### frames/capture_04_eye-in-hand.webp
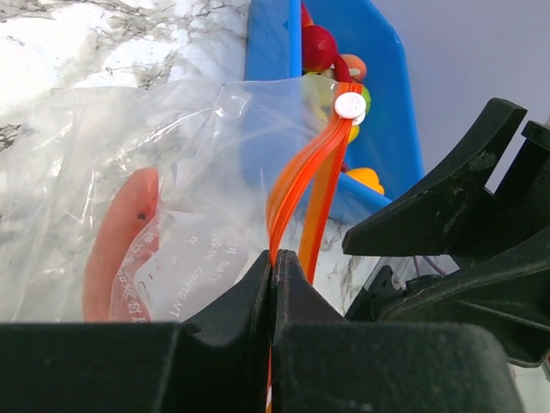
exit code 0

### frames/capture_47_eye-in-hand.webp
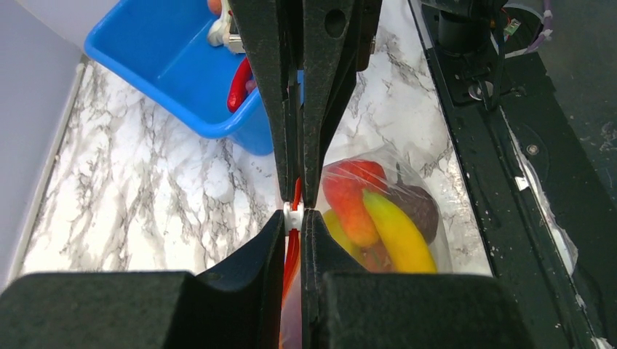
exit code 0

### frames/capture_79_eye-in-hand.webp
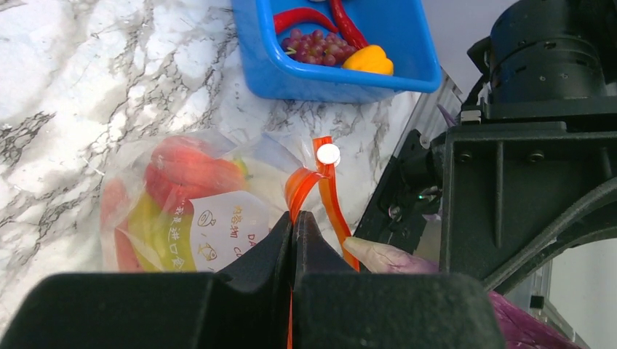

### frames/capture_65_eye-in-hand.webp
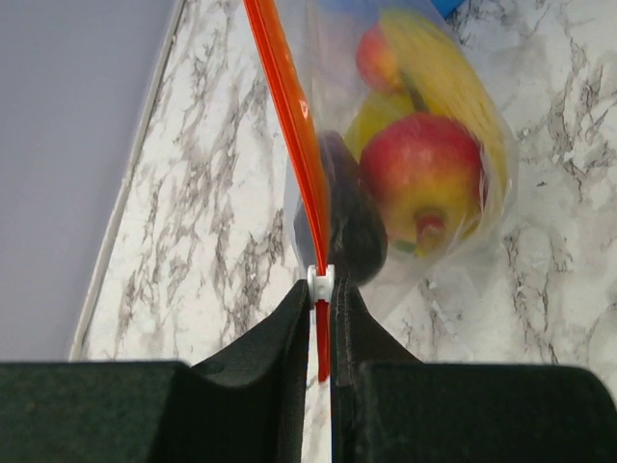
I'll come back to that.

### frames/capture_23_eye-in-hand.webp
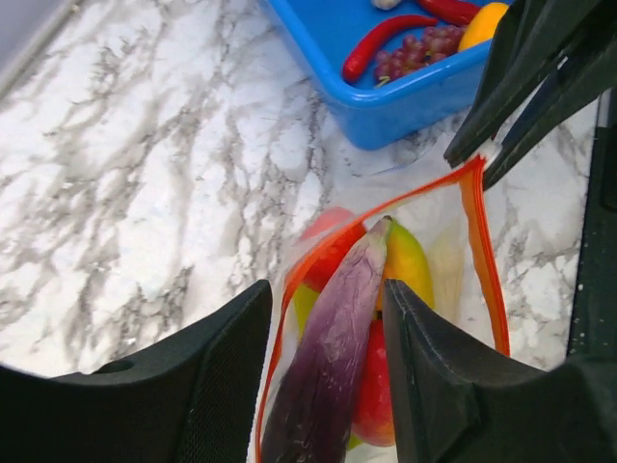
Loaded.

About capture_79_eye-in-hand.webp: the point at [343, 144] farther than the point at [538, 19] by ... 325 mm
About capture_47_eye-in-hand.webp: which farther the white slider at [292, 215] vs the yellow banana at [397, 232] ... the yellow banana
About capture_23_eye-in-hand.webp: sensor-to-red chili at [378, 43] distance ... 514 mm
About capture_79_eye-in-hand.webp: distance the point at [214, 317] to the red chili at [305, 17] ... 540 mm
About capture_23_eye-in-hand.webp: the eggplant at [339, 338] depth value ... 193 mm
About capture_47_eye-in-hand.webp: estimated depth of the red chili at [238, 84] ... 504 mm
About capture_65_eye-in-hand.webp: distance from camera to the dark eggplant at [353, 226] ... 174 mm
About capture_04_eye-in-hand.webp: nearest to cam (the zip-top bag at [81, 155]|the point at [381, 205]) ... the zip-top bag at [81, 155]
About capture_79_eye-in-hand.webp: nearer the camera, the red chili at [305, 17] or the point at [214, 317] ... the point at [214, 317]
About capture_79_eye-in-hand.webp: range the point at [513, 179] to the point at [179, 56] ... 393 mm
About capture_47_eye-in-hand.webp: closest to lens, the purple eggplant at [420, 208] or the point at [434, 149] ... the purple eggplant at [420, 208]
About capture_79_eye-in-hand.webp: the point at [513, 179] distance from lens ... 148 mm
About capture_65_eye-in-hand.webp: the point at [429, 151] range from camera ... 208 mm
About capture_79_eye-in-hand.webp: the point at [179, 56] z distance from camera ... 396 mm
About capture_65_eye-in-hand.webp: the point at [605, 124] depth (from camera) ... 333 mm
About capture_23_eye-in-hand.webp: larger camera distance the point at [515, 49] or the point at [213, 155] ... the point at [213, 155]
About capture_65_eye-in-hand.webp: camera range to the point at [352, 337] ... 92 mm
